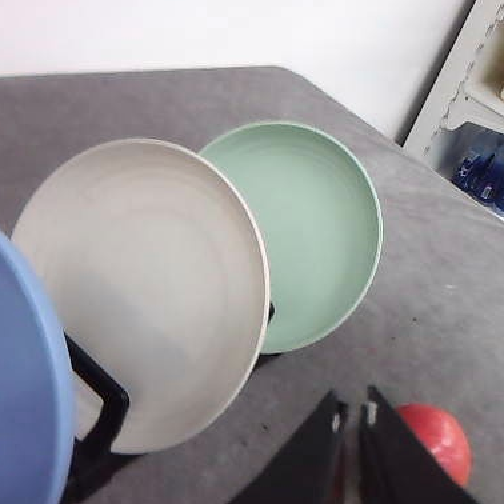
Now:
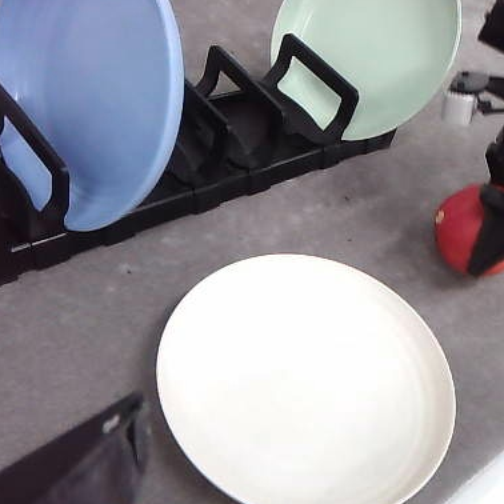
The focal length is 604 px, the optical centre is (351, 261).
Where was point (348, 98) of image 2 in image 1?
hidden
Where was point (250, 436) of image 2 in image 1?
out of view
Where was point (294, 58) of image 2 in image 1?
hidden
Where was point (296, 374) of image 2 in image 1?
out of view
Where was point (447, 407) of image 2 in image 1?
out of view
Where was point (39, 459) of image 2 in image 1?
on the gripper
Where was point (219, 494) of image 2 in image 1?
out of view
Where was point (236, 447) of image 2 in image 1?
out of view
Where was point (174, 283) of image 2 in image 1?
out of view
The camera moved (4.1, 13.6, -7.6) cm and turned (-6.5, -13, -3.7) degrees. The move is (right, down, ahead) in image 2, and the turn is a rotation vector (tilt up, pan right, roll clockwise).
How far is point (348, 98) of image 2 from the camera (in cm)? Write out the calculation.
Match in image 1: hidden, so can't triangulate
Depth by eye ≈ 56.7 cm
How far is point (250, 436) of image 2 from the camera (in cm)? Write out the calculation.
Match in image 1: out of view, so can't triangulate
Depth by eye ≈ 38.2 cm
